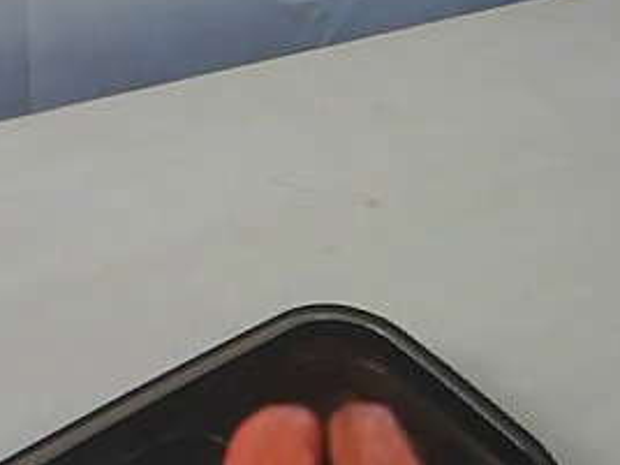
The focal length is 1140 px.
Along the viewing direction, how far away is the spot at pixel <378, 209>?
Roughly 70.9 centimetres.

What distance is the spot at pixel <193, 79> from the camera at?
I'd estimate 79.9 centimetres.

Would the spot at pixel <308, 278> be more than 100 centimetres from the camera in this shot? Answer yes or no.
No

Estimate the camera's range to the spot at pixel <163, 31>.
Close to 81.3 centimetres.

